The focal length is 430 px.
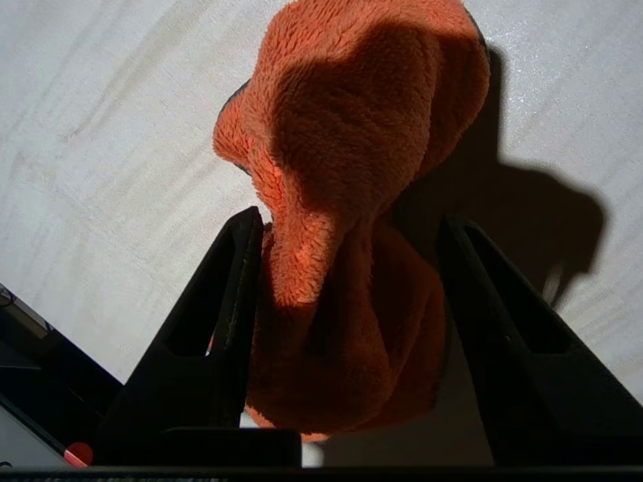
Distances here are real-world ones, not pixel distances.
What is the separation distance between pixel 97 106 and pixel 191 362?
166 mm

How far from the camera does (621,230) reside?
0.166 metres

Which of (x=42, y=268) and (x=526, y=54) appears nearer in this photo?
(x=526, y=54)

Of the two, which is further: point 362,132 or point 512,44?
point 512,44

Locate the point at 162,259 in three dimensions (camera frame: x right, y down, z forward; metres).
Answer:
(-0.075, 0.009, 0.205)

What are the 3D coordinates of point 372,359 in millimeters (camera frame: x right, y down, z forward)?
(11, 26, 94)

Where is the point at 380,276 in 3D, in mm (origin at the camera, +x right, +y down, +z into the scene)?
(16, 9, 115)

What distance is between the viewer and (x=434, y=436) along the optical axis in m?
0.206

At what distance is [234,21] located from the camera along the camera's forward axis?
16.9 centimetres

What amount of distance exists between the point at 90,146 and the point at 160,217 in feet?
0.148

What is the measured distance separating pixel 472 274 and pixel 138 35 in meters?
0.167

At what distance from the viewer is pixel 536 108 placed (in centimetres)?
15.9

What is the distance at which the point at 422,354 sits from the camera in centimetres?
13.1

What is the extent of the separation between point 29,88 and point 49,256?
80 millimetres

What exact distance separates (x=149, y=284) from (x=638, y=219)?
210mm

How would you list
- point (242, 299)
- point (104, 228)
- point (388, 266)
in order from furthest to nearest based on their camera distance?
point (104, 228) > point (388, 266) > point (242, 299)

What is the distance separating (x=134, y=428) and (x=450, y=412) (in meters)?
0.175

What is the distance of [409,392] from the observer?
0.134m

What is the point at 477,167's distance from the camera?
0.170 meters

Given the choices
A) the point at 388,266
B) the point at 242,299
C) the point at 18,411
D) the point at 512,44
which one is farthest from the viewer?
the point at 18,411

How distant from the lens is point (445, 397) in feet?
0.650

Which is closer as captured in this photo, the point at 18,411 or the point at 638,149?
the point at 638,149

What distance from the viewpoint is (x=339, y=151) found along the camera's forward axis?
0.081 meters
